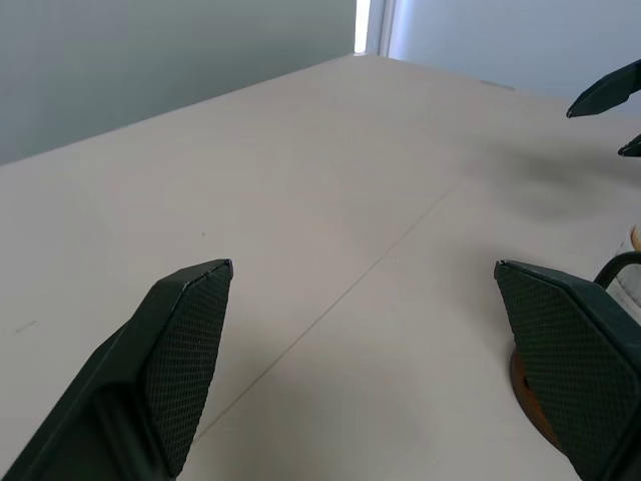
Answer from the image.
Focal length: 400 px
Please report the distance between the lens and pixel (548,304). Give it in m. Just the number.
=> 0.079
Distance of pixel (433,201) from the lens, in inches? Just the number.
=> 16.9
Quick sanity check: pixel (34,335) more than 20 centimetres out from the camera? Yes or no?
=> Yes.
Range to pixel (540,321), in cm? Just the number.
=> 8.2
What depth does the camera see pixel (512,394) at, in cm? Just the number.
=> 25.2
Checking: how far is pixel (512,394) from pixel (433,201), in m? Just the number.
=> 0.228
